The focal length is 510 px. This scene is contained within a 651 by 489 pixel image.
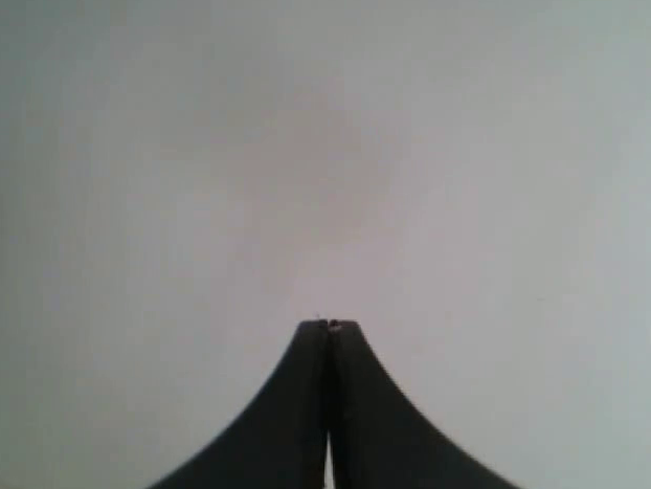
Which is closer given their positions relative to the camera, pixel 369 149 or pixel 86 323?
pixel 369 149

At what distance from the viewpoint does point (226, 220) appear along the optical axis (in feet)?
1.821

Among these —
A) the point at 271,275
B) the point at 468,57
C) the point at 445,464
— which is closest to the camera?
the point at 445,464

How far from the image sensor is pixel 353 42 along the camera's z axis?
50.5 centimetres

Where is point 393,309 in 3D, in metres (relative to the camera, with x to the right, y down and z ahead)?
(0.074, 0.071, 0.568)

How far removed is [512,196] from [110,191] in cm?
42.5

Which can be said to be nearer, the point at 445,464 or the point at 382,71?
the point at 445,464

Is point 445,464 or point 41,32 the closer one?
point 445,464

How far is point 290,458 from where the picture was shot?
68mm

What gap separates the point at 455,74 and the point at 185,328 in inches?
15.63

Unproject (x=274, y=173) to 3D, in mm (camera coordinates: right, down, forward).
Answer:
(-54, -75, 539)

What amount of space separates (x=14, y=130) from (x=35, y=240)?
120 millimetres

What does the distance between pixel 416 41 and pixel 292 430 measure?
1.614ft

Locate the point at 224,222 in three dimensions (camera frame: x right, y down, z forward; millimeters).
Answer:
(-109, -24, 556)

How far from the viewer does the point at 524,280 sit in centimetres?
55.2

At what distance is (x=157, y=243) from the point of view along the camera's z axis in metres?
0.567

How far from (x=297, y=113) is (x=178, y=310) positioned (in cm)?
25.6

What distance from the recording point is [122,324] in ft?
1.940

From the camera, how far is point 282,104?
0.522 metres

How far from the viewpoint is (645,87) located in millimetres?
499

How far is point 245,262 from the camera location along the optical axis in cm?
56.5

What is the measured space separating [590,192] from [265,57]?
357 mm

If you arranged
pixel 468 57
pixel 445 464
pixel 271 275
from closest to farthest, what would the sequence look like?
pixel 445 464, pixel 468 57, pixel 271 275
